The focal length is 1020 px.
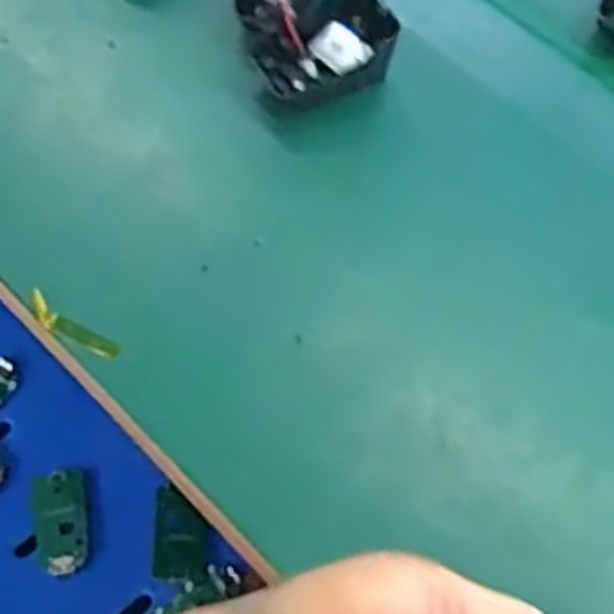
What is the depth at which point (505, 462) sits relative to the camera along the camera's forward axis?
0.422 m

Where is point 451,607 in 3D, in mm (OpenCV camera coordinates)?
(39, 81, 279)

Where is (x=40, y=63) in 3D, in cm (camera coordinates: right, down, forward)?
(-13.5, -12.4, 50.9)

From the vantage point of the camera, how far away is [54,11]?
529 mm

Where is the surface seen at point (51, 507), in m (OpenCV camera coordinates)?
(-0.156, 0.121, 0.625)

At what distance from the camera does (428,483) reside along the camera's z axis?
16.34 inches

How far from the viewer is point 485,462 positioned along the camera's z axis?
421mm

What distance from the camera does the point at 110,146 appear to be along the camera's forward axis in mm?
489

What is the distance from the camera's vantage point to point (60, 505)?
626 mm

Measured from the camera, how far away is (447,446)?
42.4 centimetres

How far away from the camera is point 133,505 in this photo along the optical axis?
621 mm

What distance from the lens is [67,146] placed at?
48.7 centimetres
